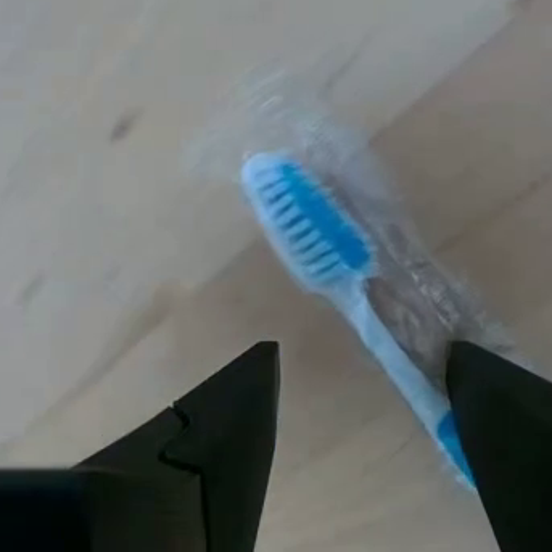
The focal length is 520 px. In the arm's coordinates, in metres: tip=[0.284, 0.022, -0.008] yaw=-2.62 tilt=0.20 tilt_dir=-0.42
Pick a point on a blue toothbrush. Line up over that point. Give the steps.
Blue toothbrush: at (348, 301)
Where the gripper would land: (361, 357)
Error right in the image ≈ -0.002 m
Error up in the image ≈ 0.012 m
Image right, in the arm's axes = (cos(yaw), sin(yaw)) = (cos(-2.62), sin(-2.62)) = (-0.867, -0.498)
Image up, in the arm's axes = (-sin(yaw), cos(yaw)) = (0.498, -0.867)
Move = error right × image right + error up × image up = -0.002 × (-0.867, -0.498) + 0.012 × (0.498, -0.867) = (0.008, -0.009) m
Goal = tip + move = (0.284, 0.022) + (0.008, -0.009) = (0.292, 0.013) m
Length of the move = √(0.008² + (-0.009)²) = 0.012 m
Already lined up (within 0.02 m)? 0.012 < 0.02, so yes
